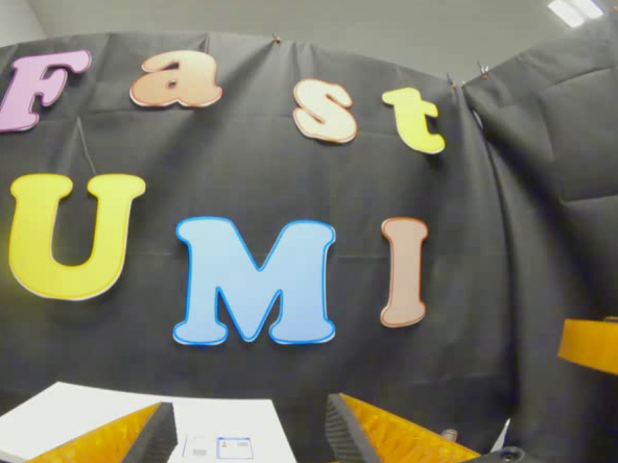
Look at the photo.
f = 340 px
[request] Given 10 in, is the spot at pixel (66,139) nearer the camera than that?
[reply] nope
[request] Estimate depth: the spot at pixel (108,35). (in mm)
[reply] It's roughly 767 mm from the lens.
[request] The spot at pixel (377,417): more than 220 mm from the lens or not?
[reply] nope
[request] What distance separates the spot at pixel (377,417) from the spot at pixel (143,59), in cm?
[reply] Around 106.3 cm.
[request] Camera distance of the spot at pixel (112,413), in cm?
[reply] 39.2 cm.
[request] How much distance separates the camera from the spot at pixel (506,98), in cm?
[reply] It's roughly 97.5 cm from the lens.
